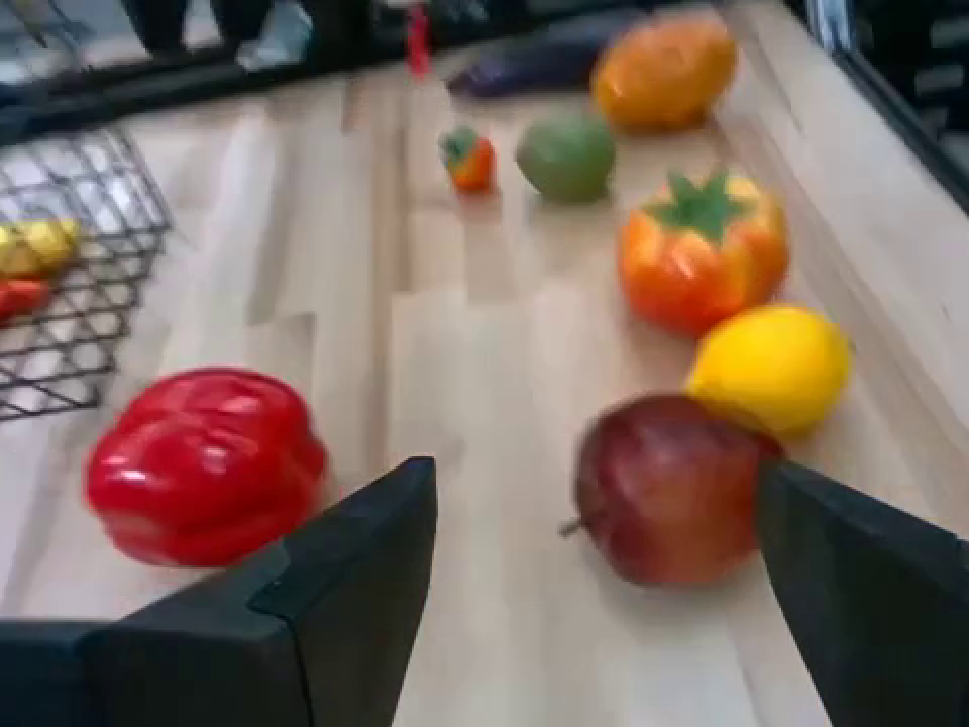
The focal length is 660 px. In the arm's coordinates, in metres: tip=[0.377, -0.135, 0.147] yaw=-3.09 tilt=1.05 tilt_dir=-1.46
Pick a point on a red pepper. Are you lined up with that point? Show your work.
Red pepper: pixel (206, 463)
Going straight down, the gripper lands at: (619, 711)
Gap right in the picture ≈ -0.144 m
Gap up in the picture ≈ 0.073 m
Picture right, in the arm's axes = (cos(yaw), sin(yaw)) = (cos(-3.09), sin(-3.09)) = (-0.999, -0.052)
Picture up, in the arm's axes = (-sin(yaw), cos(yaw)) = (0.052, -0.999)
Move = gap right × picture right + gap up × picture up = -0.144 × (-0.999, -0.052) + 0.073 × (0.052, -0.999) = (0.148, -0.065) m
Goal = tip + move = (0.377, -0.135) + (0.148, -0.065) = (0.525, -0.200) m
Length of the move = √(0.148² + (-0.065)²) = 0.162 m
Lined up (within 0.02 m)? 0.162 ≥ 0.02, so no
